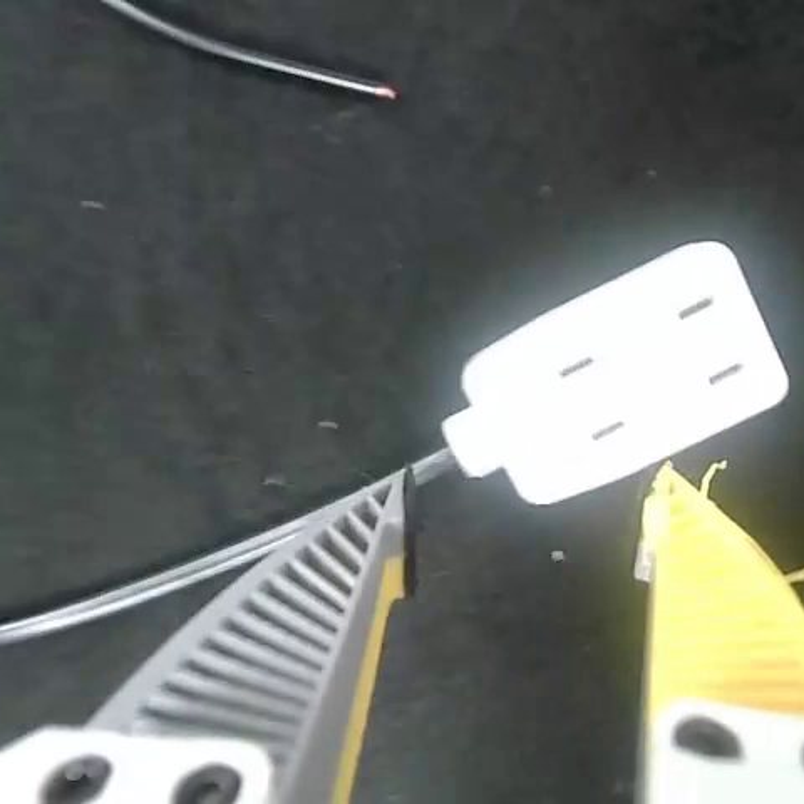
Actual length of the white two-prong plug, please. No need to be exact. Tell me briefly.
It's 6 cm long.
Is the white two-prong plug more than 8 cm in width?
no
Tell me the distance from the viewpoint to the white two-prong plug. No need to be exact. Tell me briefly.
14 cm from the camera.
